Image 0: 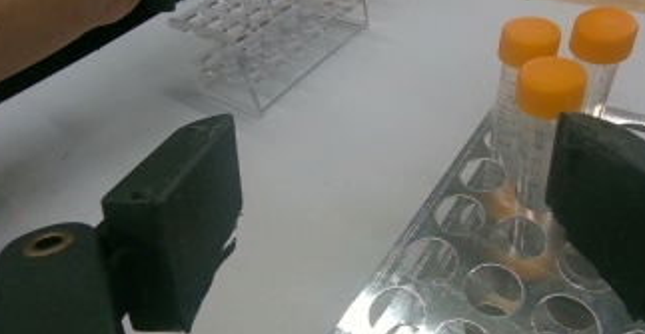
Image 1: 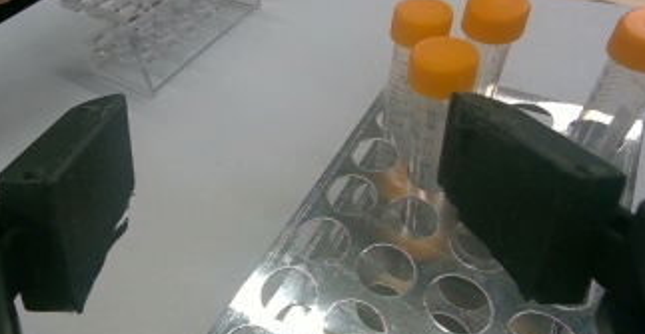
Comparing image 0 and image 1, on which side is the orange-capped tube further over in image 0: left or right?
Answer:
right
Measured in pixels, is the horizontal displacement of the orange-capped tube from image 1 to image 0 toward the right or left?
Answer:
right
